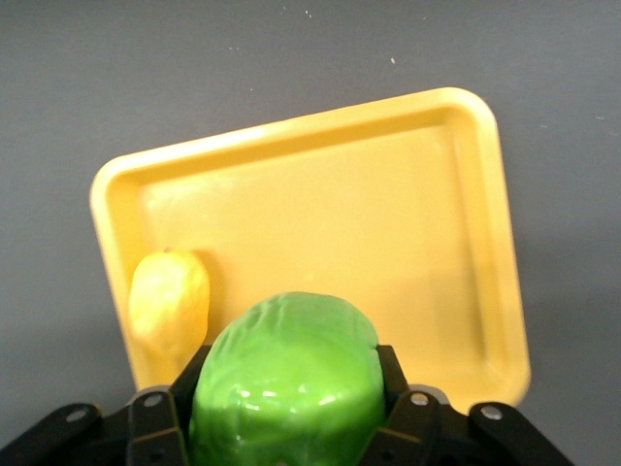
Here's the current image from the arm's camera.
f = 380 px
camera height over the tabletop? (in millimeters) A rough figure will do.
324 millimeters.
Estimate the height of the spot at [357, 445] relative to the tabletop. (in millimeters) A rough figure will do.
220 millimeters.
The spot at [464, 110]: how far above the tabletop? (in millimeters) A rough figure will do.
22 millimeters.
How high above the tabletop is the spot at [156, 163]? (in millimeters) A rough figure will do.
22 millimeters.
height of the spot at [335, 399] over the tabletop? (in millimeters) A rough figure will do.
220 millimeters.
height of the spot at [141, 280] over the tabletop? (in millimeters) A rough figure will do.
54 millimeters.
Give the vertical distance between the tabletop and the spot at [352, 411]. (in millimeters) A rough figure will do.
219 millimeters.
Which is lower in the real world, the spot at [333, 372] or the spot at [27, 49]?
The spot at [27, 49].
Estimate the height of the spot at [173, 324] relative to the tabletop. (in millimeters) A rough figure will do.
56 millimeters.
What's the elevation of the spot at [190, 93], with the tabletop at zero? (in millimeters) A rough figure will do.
0 millimeters.
